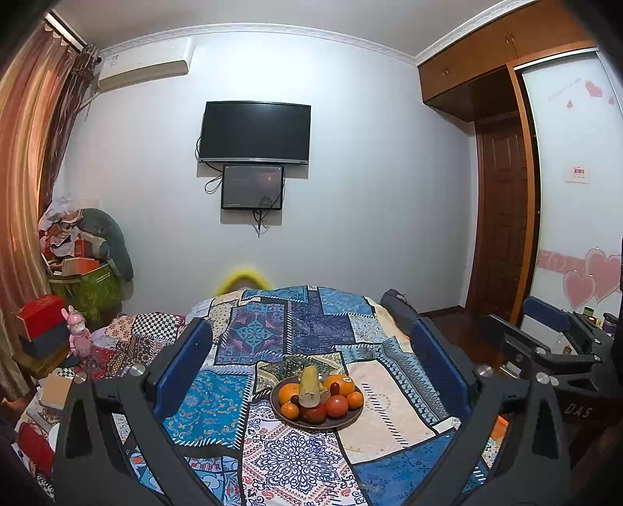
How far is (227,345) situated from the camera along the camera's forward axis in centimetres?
63.5

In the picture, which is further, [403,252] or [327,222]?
[403,252]

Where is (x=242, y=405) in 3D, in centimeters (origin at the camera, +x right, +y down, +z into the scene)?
(-14.6, 32.1, 40.7)

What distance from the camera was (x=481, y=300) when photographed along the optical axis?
188.6cm

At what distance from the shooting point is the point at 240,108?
4.355 feet

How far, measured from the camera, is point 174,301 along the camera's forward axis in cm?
149.3

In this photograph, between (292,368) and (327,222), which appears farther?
(327,222)

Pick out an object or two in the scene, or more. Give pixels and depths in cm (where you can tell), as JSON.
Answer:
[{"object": "television", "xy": [254, 132], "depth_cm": 138.3}, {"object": "dark plate", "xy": [345, 422], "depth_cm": 35.5}, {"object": "green bag", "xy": [83, 287]}, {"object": "patchwork-covered table", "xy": [264, 334], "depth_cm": 70.5}, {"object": "wooden door", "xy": [502, 217], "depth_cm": 164.0}]

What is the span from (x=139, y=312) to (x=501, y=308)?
3036mm

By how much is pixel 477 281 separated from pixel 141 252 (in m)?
2.91

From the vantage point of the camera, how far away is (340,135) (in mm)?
1589

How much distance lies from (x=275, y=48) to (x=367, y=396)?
2.12 meters

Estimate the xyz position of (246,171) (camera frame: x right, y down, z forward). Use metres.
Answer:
(-0.414, -0.500, 1.411)

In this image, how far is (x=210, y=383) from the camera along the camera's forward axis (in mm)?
457

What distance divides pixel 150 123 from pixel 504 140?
9.578 ft

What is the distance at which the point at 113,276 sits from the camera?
1227mm

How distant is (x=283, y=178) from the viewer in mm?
1483
